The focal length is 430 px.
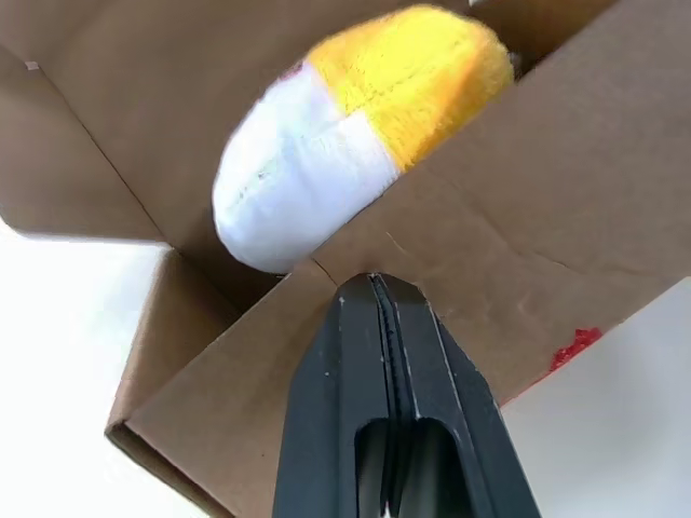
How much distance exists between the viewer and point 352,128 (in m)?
0.103

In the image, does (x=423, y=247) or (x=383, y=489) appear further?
(x=423, y=247)

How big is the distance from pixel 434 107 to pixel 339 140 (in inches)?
0.95

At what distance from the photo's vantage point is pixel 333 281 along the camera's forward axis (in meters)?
0.099

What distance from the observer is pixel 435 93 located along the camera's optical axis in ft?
0.334

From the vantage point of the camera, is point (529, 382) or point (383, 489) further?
point (529, 382)

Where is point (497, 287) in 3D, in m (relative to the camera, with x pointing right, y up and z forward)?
(0.036, -0.006, 0.098)

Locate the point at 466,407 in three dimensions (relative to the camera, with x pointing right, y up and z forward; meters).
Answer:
(0.018, -0.022, 0.062)

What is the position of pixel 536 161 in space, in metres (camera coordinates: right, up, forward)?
(0.041, 0.021, 0.089)

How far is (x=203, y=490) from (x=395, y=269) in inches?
2.76

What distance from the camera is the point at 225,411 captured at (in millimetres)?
98

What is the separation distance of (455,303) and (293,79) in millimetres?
76

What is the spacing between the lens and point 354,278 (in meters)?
0.093

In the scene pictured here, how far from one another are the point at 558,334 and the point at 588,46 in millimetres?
63

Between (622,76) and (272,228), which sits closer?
(622,76)

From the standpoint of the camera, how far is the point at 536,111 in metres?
0.086

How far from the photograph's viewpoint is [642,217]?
0.298 feet

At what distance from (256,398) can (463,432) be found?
0.055 metres

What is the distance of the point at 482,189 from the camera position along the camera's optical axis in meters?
0.092

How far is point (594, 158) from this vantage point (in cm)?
8.7

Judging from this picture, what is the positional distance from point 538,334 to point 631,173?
4.1 cm
